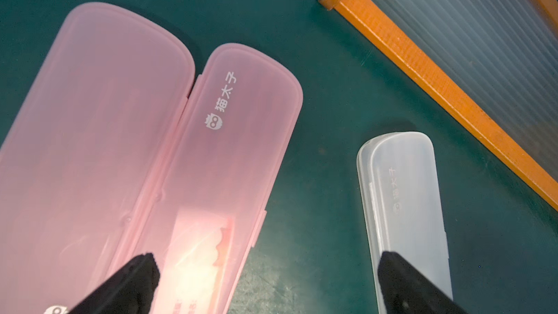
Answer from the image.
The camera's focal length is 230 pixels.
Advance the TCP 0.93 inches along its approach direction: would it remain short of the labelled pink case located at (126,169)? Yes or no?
yes
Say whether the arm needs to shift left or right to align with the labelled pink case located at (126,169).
I'm going with left.
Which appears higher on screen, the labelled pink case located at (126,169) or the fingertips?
The labelled pink case located at (126,169) is higher in the camera image.
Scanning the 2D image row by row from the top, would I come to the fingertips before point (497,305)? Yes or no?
Yes.
